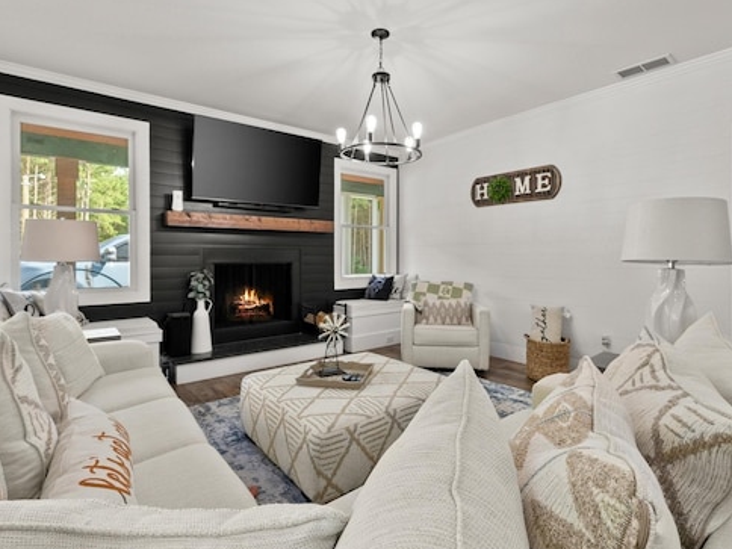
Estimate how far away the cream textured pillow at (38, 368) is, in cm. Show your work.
Edges: (12, 316), (66, 416)
Physical span ≈ 40.1 cm
Span in the image = √((66 − 12)² + (416 − 316)²) = 114 px
Focal length ≈ 430 px
Distance = focal length × physical span / span in the image = 430 × 40.1 / 114 = 151.3 cm
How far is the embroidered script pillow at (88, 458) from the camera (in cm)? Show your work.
Edges: (79, 399), (79, 499)
Physical span ≈ 25.5 cm
Span in the image = 499 − 399 = 100 px
Distance = focal length × physical span / span in the image = 430 × 25.5 / 100 = 109.7 cm
